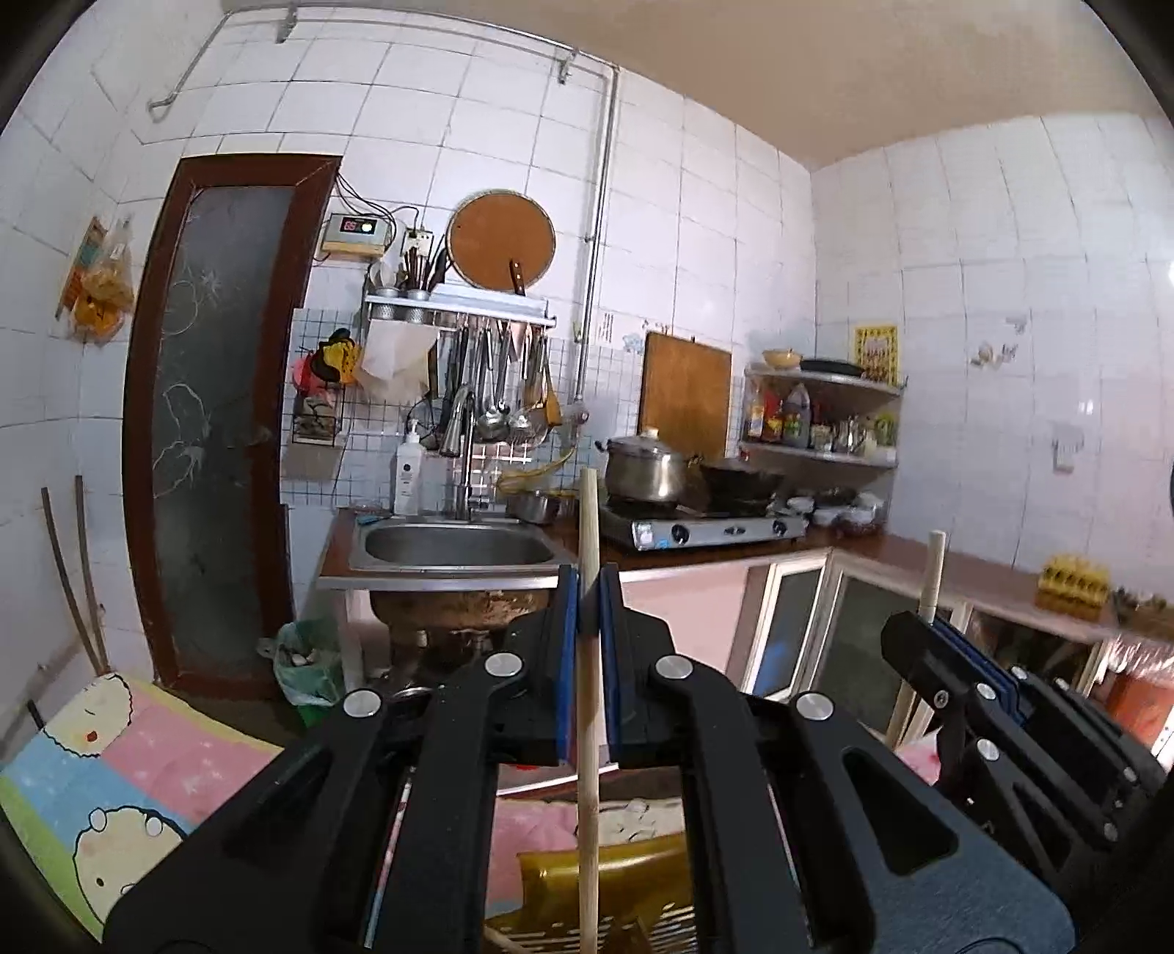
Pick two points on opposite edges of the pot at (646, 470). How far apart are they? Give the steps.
Physical span ≈ 20.9 cm
Edge pixels: (642, 431), (657, 503)
Span in the image = sqrt((657 - 642)^2 + (503 - 431)^2) = 74 px
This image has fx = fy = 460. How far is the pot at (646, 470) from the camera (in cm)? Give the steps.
Depth = focal length * physical span / span in the image = 460 * 20.9 / 74 = 129.9 cm
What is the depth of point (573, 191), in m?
1.434
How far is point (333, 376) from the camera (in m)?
1.018
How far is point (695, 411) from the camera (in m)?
1.752
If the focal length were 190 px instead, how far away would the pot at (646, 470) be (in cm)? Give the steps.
Depth = focal length * physical span / span in the image = 190 * 20.9 / 74 = 53.7 cm
